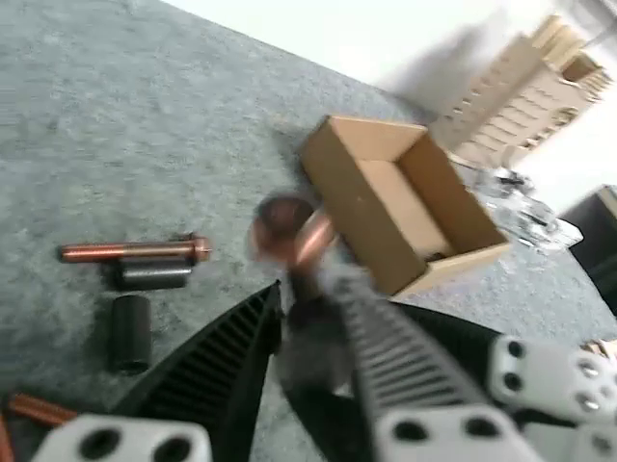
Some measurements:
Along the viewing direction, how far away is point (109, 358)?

approx. 19.8 centimetres

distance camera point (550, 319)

approx. 47.0 centimetres

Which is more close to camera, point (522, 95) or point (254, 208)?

point (254, 208)

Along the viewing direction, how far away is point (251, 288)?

approx. 26.7 centimetres

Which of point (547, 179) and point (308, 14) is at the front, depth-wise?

point (308, 14)

